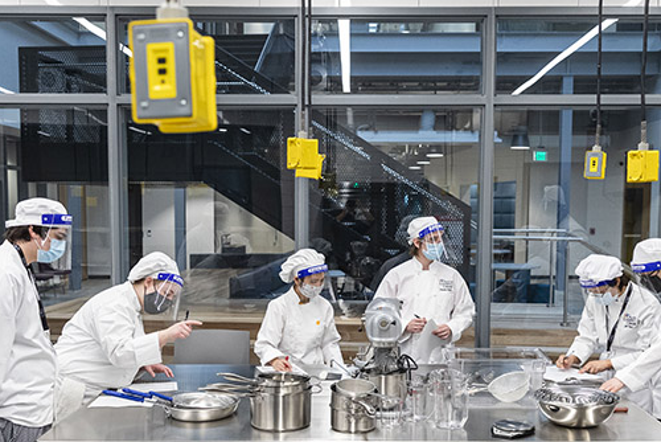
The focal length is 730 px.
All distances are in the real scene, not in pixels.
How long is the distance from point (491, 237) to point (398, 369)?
6.34 ft

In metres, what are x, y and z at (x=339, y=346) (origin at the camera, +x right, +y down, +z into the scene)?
(0.05, 0.73, 4.16)

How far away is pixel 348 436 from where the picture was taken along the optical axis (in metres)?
2.42

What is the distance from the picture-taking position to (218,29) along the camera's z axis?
458 cm

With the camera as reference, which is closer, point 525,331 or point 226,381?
point 226,381

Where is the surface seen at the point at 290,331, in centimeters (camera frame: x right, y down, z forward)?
(-21, 58, 379)

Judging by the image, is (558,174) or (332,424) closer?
(332,424)

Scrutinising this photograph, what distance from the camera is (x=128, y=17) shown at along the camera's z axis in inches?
179

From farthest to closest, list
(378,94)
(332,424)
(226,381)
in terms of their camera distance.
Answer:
(378,94) > (226,381) > (332,424)

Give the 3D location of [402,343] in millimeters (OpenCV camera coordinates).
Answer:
(410, 692, 4036)

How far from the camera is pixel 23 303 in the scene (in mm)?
2773

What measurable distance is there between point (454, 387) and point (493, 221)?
206 centimetres

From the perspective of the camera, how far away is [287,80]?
4445mm

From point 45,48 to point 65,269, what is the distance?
1319 millimetres

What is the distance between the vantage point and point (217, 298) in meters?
4.60

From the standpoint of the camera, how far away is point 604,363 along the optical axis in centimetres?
338

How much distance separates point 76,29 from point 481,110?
2.47m

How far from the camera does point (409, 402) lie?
2.66 metres

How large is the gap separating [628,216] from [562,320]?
0.76 meters

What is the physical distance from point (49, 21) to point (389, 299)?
107 inches

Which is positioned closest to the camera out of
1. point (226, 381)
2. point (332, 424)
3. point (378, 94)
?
point (332, 424)

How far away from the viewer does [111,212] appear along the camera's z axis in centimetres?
458

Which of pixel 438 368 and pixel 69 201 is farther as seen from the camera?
pixel 69 201
